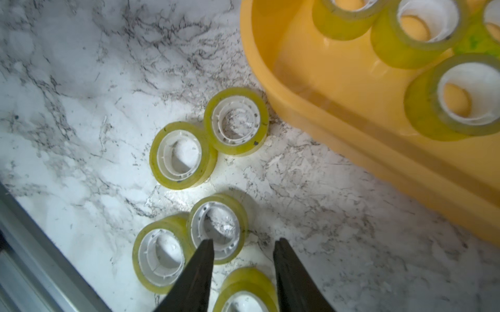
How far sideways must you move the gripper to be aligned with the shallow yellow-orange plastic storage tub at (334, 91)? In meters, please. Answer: Should be 0.068 meters right.
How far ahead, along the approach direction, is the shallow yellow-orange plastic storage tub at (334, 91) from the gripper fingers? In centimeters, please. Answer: Around 7.9 centimeters forward.
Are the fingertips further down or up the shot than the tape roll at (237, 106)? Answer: In the shot, the fingertips appear further down.
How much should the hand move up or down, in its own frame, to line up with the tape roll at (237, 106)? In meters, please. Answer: Shift 0.056 meters up.
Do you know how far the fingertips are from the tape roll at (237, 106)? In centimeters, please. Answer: My estimate: 9.6 centimeters.
